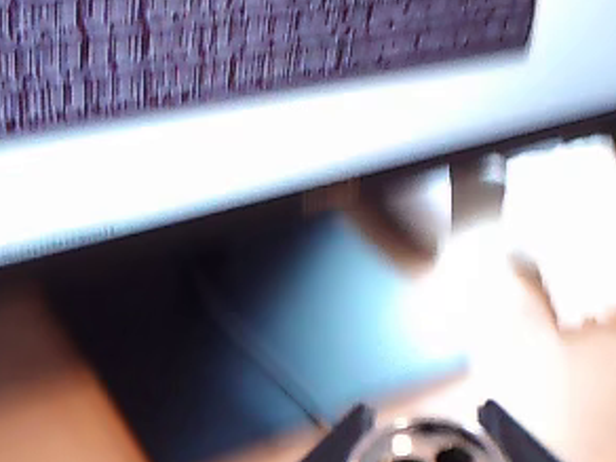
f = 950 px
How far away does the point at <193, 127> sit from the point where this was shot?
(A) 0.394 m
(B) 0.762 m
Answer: (A) 0.394 m
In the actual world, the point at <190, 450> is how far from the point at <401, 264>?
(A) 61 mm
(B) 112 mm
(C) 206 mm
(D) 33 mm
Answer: (C) 206 mm
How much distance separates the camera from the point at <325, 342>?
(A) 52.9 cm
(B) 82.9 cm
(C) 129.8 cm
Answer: (A) 52.9 cm
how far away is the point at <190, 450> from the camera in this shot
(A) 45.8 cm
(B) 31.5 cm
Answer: (A) 45.8 cm
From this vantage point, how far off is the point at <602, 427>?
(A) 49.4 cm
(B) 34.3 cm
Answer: (A) 49.4 cm
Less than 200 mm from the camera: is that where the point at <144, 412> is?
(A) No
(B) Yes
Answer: (A) No
